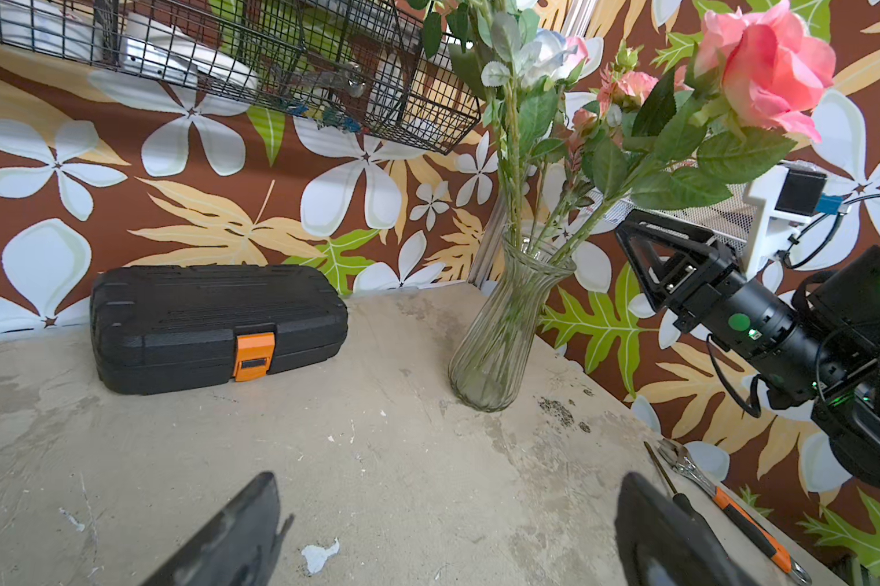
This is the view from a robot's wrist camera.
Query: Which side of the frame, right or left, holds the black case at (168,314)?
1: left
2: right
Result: 1
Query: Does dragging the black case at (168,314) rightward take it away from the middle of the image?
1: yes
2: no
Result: 2
